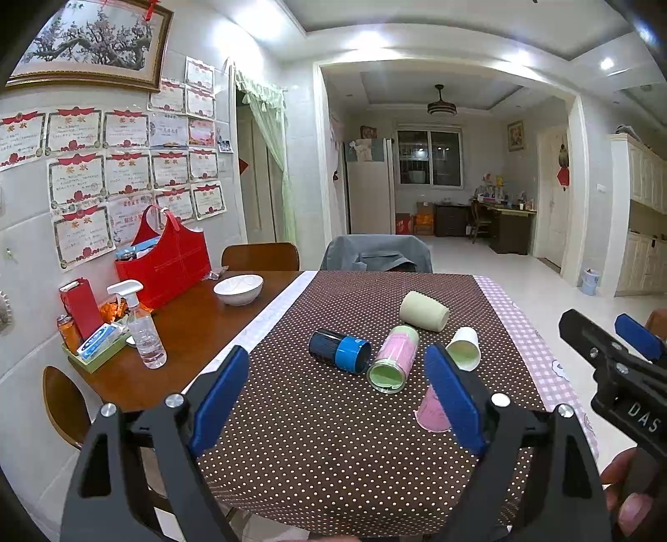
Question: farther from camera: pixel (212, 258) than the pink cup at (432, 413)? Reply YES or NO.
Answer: YES

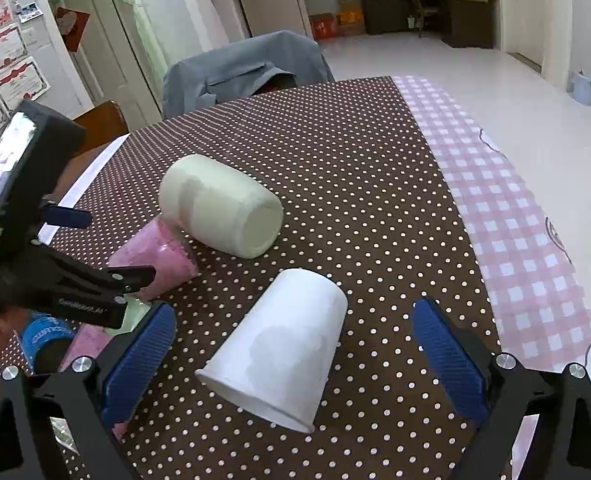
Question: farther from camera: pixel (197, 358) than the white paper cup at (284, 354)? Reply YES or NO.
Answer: YES

